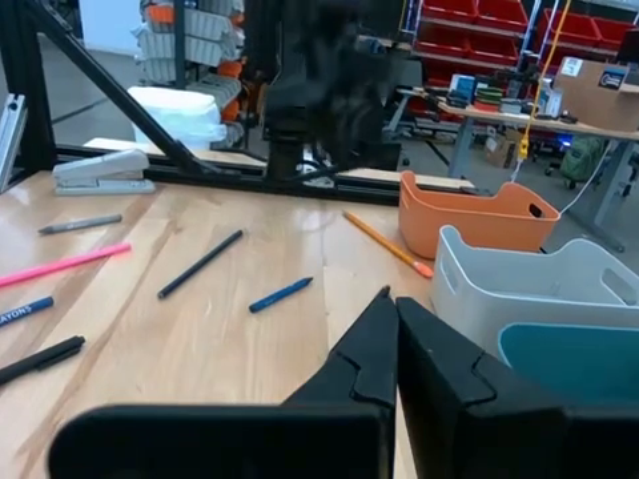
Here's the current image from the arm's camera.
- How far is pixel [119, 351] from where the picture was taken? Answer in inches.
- 14.3 inches
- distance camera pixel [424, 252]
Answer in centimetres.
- 55.8 centimetres
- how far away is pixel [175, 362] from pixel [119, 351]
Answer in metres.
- 0.047 metres
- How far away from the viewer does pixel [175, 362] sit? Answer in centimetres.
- 35.8 centimetres
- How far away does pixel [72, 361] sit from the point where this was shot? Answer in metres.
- 0.349 metres
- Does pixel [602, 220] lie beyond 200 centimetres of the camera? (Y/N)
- Y
